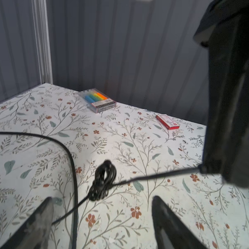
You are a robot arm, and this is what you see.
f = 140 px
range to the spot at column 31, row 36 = 484 millimetres.
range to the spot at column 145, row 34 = 477 millimetres.
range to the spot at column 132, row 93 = 580 millimetres.
